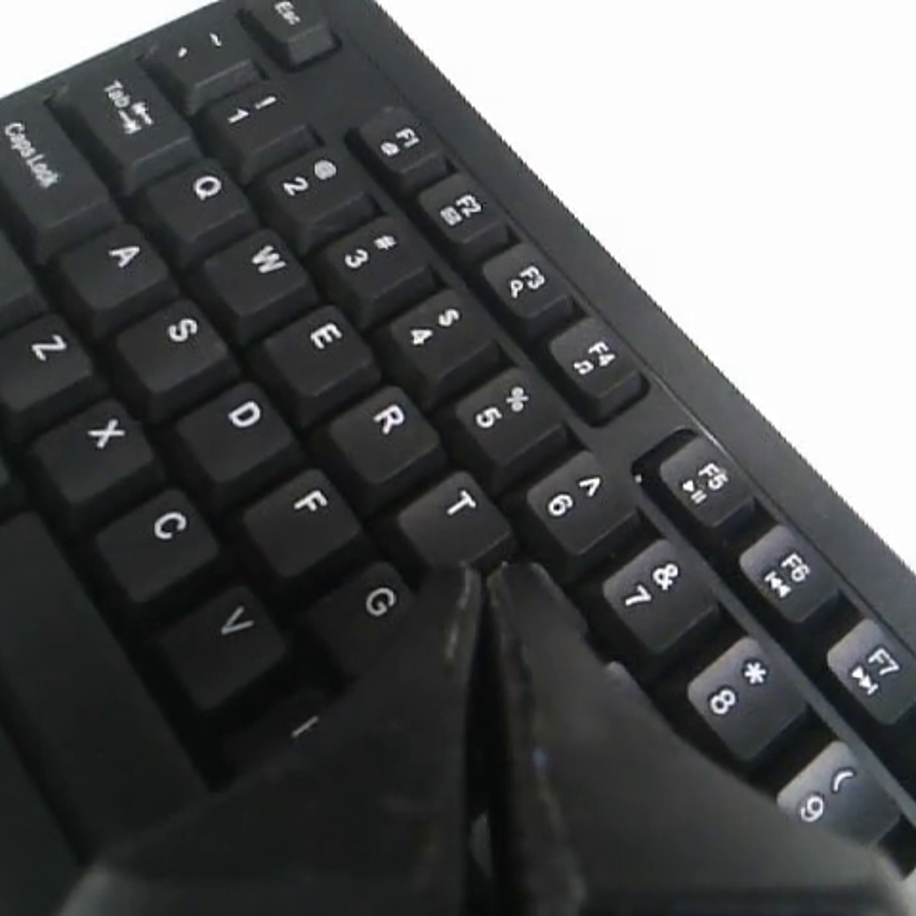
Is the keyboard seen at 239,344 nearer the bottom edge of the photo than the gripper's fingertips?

No.

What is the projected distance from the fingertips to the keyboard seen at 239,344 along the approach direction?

Roughly 0.05 m.

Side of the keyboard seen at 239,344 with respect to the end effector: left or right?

I'm going with left.

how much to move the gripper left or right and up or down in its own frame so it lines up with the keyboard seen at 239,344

Move the gripper 0.04 m left and 0.03 m up.

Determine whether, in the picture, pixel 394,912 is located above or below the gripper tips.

Pixel 394,912 appears below the gripper tips in the picture.

